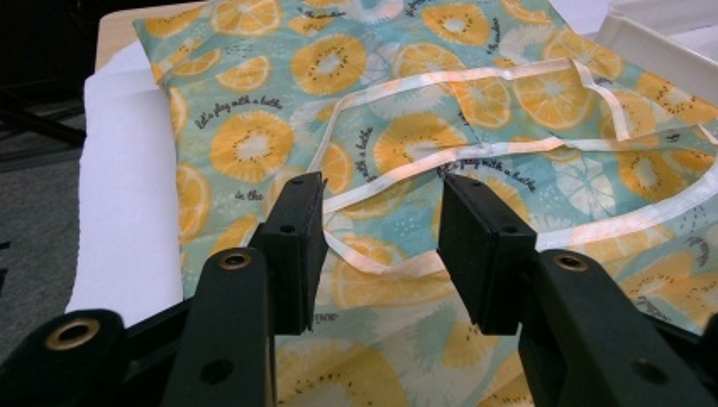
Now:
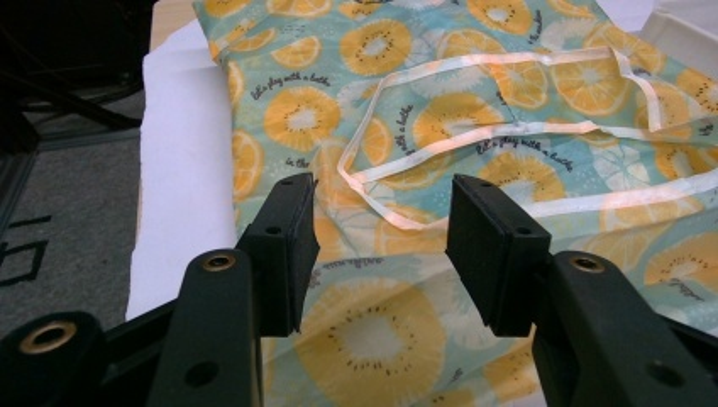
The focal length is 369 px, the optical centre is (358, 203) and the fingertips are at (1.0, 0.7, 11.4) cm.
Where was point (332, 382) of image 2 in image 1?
out of view
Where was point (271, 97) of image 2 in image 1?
[218, 125]
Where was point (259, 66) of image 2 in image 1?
[204, 92]
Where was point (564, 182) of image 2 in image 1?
[528, 203]
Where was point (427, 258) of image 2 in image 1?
[385, 313]
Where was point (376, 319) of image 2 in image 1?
[330, 387]
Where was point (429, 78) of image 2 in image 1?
[388, 99]
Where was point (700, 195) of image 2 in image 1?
[669, 223]
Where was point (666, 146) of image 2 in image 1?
[629, 154]
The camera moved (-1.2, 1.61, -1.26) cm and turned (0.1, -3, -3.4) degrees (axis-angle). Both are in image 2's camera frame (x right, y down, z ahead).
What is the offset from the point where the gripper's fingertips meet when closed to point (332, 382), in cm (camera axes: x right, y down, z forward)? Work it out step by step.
In image 1: out of view, so can't triangulate
Depth ≈ 12.4 cm
Right of the camera = (x - centre x) × depth / focal length = (332 - 358) × 12.4 / 369 = -0.9 cm
Down from the camera = (y - centre y) × depth / focal length = (382 - 203) × 12.4 / 369 = 6.0 cm
From the fingertips = (right, down, depth) - fingertips = (-0.9, 6.0, 12.4) - (1.0, 0.7, 11.4) = (-1.9, 5.3, 1.0) cm
Would closing now pinch that exact spot? no
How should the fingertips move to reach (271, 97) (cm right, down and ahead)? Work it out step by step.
In image 1: (218, 125)
Lens distortion: small
Corrected for the turn = (218, 125) rotated by (-0.1, 3, 3.4) degrees = (244, 120)
Parallax in x = 244 - 271 = -27 px
Pixels from centre = 244 - 358 = -114 px
Depth = (focal length × move right - pixels from centre × move ahead) / parallax = (369 × (-1.2) - (-114) × (-1.26)) / (-27) = (-442.8 - 143.64) / (-27) = -586.44 / (-27) = 21.7 cm
Right of the camera = (x - centre x) × depth / focal length = (271 - 358) × 21.7 / 369 = -5.1 cm
Down from the camera = (y - centre y) × depth / focal length = (97 - 203) × 21.7 / 369 = -6.2 cm
From the fingertips = (right, down, depth) - fingertips = (-5.1, -6.2, 21.7) - (1.0, 0.7, 11.4) = (-6.1, -6.9, 10.3) cm
Would closing now pinch that exact spot? no
